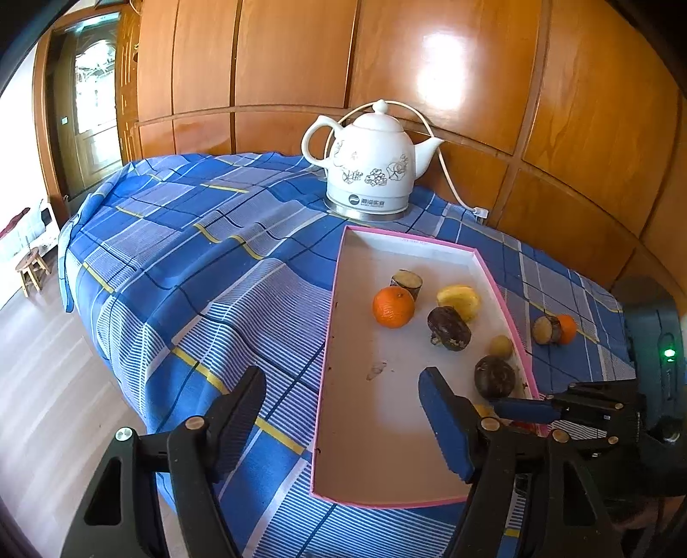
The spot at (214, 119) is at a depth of 25.5 inches.
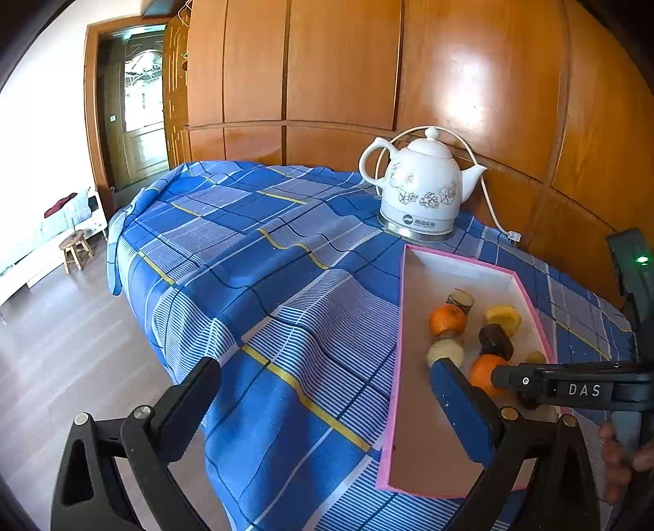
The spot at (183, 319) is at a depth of 9.9 inches.
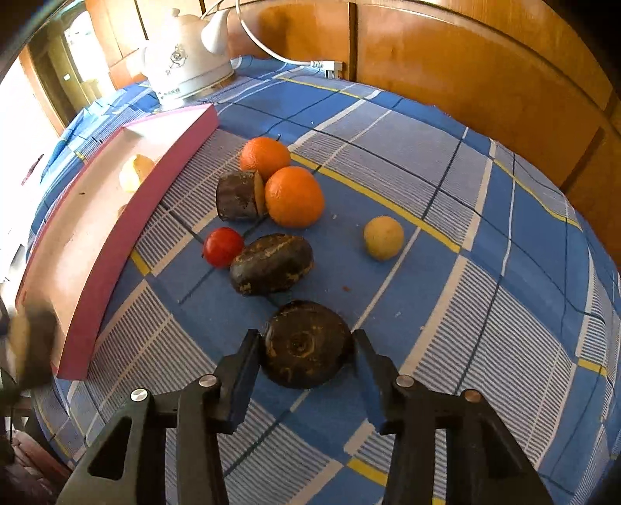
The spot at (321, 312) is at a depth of 4.4 inches.
